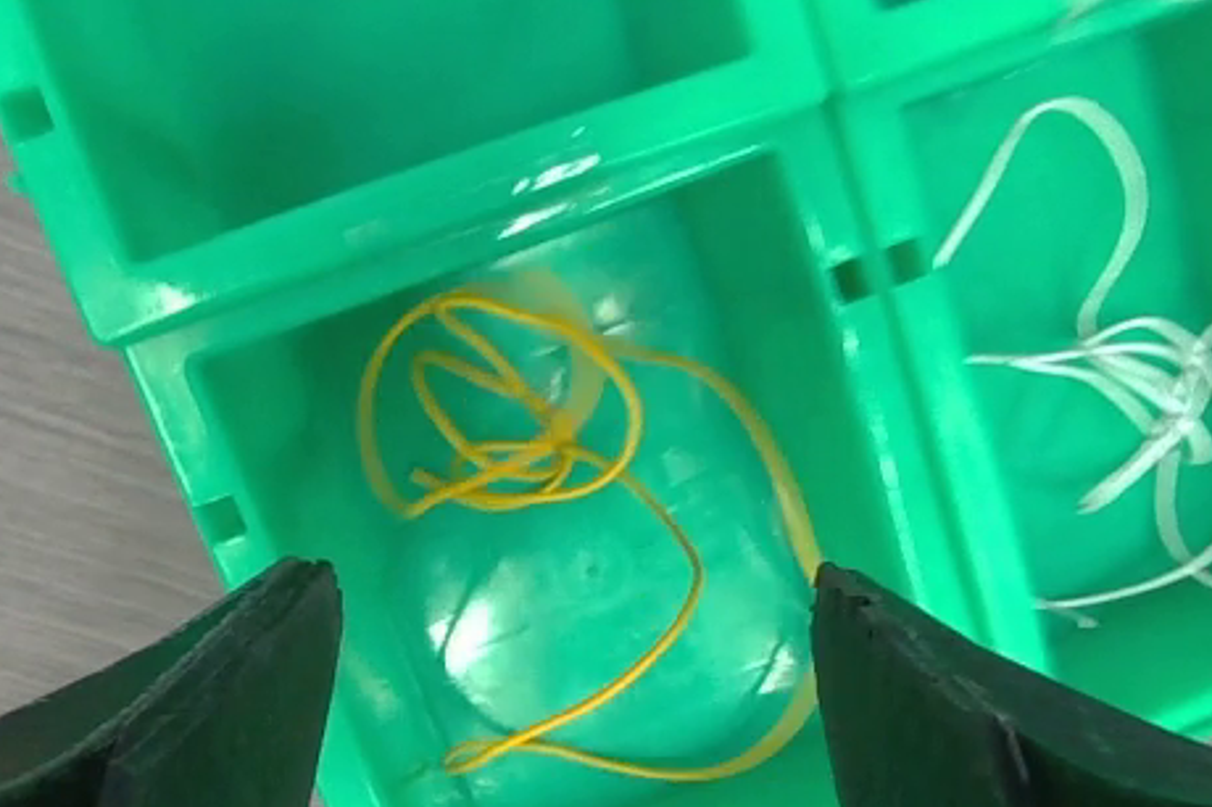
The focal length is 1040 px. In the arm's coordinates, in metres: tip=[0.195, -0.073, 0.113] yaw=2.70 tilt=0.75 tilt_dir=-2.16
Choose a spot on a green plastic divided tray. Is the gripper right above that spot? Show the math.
Green plastic divided tray: at (694, 77)
Where the gripper would land: (520, 488)
Error right in the picture ≈ 0.021 m
Error up in the picture ≈ 0.075 m
Picture right, in the arm's axes = (cos(yaw), sin(yaw)) = (cos(2.70), sin(2.70)) = (-0.904, 0.427)
Picture up, in the arm's axes = (-sin(yaw), cos(yaw)) = (-0.427, -0.904)
Move = error right × picture right + error up × picture up = 0.021 × (-0.904, 0.427) + 0.075 × (-0.427, -0.904) = (-0.051, -0.059) m
Goal = tip + move = (0.195, -0.073) + (-0.051, -0.059) = (0.144, -0.132) m
Distance to move = √((-0.051)² + (-0.059)²) = 0.078 m
Lined up (within 0.02 m)? 0.078 ≥ 0.02, so no
